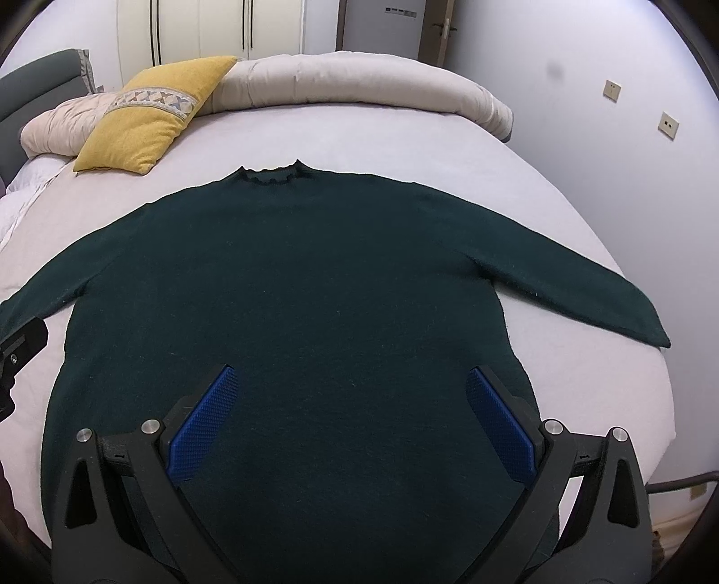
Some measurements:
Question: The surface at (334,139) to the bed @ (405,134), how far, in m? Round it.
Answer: 0.18

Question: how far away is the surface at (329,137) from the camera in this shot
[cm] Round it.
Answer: 55

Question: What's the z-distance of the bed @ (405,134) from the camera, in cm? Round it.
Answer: 59

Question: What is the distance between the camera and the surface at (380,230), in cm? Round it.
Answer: 33

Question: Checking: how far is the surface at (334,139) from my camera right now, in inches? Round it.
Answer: 21

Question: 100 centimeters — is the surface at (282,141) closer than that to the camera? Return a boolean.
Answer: true

